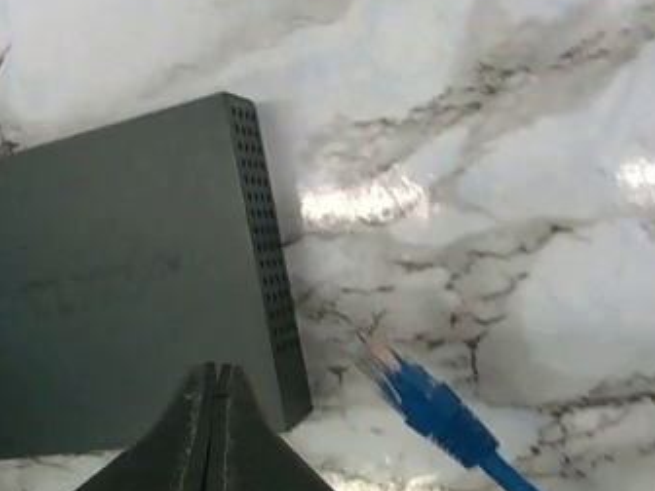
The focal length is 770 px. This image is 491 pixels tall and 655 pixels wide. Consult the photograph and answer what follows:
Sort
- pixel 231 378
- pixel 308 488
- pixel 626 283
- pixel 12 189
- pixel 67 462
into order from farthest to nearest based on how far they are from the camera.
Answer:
pixel 67 462 > pixel 12 189 > pixel 626 283 > pixel 231 378 > pixel 308 488

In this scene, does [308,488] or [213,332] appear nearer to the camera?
[308,488]

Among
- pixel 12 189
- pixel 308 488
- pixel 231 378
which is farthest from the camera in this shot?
pixel 12 189

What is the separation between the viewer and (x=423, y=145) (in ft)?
0.75

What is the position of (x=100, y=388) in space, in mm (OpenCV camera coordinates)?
(-71, 45, 232)

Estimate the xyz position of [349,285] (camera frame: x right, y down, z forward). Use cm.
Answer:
(0.6, 1.2, 23.5)

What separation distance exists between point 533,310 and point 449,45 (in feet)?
0.26

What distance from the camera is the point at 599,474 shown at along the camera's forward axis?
21.7 cm

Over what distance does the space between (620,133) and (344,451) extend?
4.76 inches

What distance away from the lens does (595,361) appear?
217 mm

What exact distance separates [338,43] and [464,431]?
118 mm

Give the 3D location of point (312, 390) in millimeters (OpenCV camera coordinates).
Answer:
(-5, 46, 239)

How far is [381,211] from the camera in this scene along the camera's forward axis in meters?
0.23

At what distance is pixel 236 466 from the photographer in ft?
0.30

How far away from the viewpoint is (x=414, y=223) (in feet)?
0.75

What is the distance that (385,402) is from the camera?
0.764 ft

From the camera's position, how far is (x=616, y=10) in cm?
21.3

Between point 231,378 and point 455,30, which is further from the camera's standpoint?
point 455,30

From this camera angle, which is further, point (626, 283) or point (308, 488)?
point (626, 283)

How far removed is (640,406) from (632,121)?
0.08 meters

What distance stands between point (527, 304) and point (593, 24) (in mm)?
77

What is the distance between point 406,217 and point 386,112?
0.103ft

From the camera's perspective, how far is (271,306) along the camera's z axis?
8.75 inches
